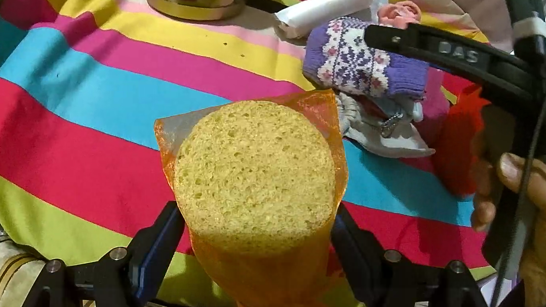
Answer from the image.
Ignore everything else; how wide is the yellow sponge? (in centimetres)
7.4

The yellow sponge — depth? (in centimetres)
10.8

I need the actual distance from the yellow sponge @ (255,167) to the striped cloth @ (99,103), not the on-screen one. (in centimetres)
15.0

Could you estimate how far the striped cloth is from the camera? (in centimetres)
17.2

